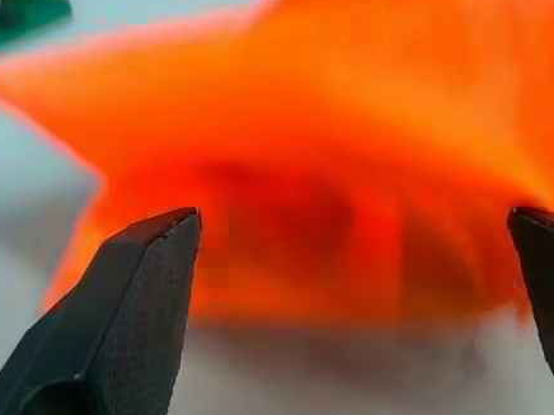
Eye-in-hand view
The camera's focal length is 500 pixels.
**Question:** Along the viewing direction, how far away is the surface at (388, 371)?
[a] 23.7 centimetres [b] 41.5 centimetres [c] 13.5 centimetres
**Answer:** c

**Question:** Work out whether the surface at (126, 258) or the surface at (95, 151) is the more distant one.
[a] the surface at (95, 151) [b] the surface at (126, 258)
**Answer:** a

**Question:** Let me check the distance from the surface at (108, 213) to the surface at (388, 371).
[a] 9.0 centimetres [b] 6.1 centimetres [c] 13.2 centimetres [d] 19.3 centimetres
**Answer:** a

